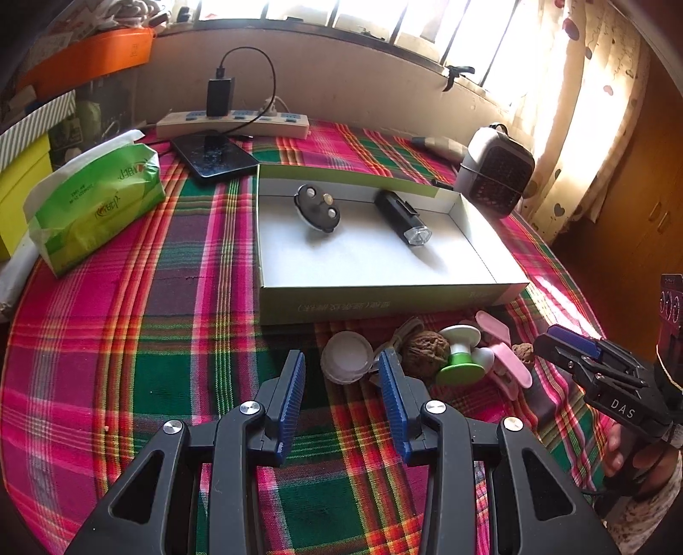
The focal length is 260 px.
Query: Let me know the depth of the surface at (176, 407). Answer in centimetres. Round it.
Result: about 11 cm
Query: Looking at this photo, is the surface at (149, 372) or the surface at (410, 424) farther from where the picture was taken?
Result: the surface at (149, 372)
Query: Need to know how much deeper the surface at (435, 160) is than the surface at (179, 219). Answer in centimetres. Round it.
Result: about 30 cm
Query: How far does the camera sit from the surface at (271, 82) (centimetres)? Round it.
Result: about 40 cm
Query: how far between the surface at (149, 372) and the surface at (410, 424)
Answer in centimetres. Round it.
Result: about 14 cm
